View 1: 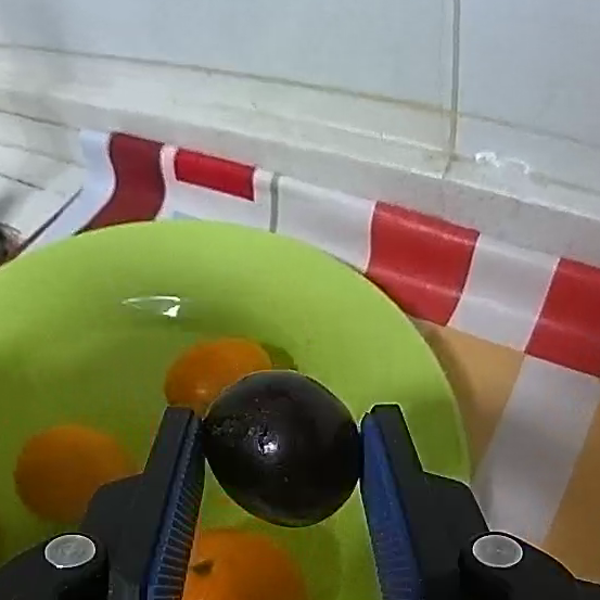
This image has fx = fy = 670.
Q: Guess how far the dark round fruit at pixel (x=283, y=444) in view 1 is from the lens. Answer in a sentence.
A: The range from the camera to the dark round fruit at pixel (x=283, y=444) in view 1 is 11.2 cm.
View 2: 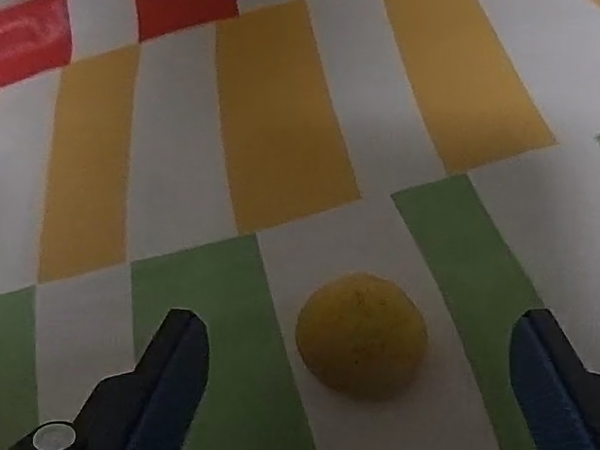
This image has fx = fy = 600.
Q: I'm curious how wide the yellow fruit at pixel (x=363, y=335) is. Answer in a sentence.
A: The yellow fruit at pixel (x=363, y=335) has a width of 3.0 cm.
